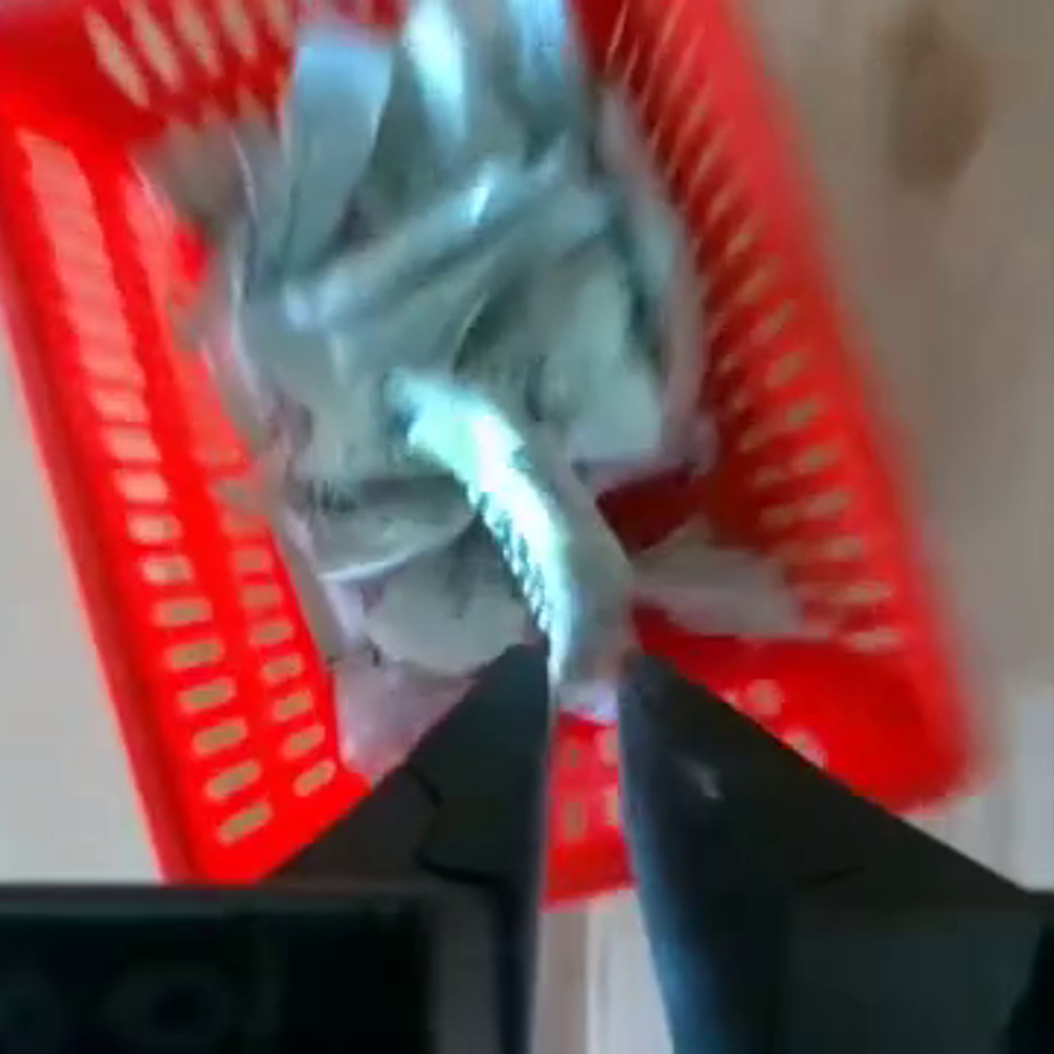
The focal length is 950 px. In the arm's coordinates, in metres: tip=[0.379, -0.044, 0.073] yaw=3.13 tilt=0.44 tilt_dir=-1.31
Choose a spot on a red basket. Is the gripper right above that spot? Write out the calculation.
Red basket: at (74, 71)
Where the gripper would land: (611, 665)
Error right in the picture ≈ -0.090 m
Error up in the picture ≈ 0.103 m
Picture right, in the arm's axes = (cos(yaw), sin(yaw)) = (cos(3.13), sin(3.13)) = (-1.000, 0.012)
Picture up, in the arm's axes = (-sin(yaw), cos(yaw)) = (-0.012, -1.000)
Move = error right × picture right + error up × picture up = -0.090 × (-1.000, 0.012) + 0.103 × (-0.012, -1.000) = (0.089, -0.104) m
Target = tip + move = (0.379, -0.044) + (0.089, -0.104) = (0.468, -0.148) m
Length of the move = √(0.089² + (-0.104)²) = 0.137 m
Lined up (within 0.02 m)? 0.137 ≥ 0.02, so no
